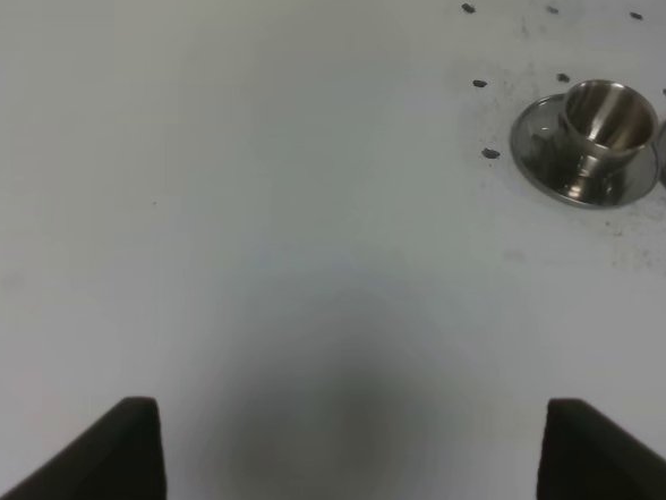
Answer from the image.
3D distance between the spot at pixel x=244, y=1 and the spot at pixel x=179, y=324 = 25.3cm
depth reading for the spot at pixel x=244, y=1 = 49.0cm
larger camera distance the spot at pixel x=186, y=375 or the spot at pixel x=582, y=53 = The spot at pixel x=582, y=53
